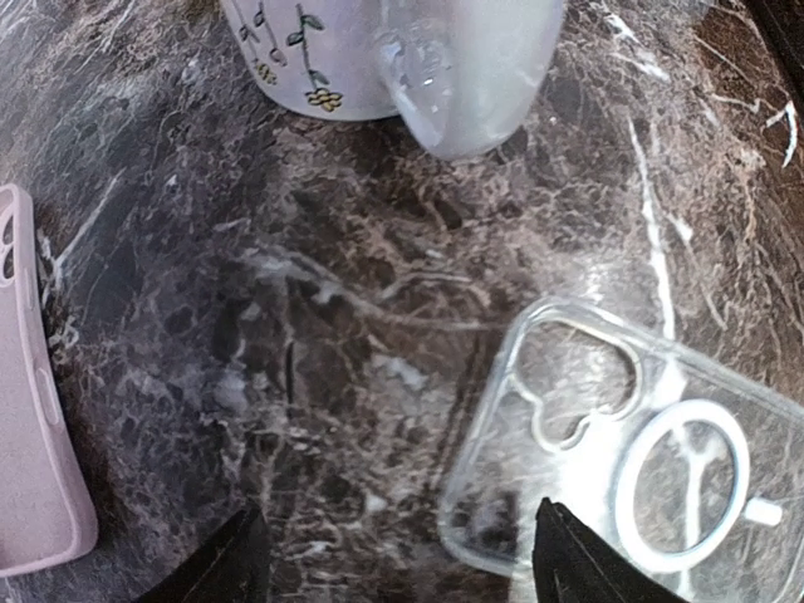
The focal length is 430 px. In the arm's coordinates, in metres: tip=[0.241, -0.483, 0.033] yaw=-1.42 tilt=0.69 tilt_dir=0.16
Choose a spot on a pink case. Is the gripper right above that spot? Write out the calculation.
Pink case: at (48, 521)
Going straight down, the gripper lands at: (402, 517)
Error right in the image ≈ -0.123 m
Error up in the image ≈ -0.017 m
Image right, in the arm's axes = (cos(yaw), sin(yaw)) = (cos(-1.42), sin(-1.42)) = (0.150, -0.989)
Image up, in the arm's axes = (-sin(yaw), cos(yaw)) = (0.989, 0.150)
Move = error right × image right + error up × image up = -0.123 × (0.150, -0.989) + (-0.017) × (0.989, 0.150) = (-0.035, 0.119) m
Target = tip + move = (0.241, -0.483) + (-0.035, 0.119) = (0.206, -0.364) m
Length of the move = √((-0.035)² + 0.119²) = 0.124 m
Lined up (within 0.02 m)? 0.124 ≥ 0.02, so no
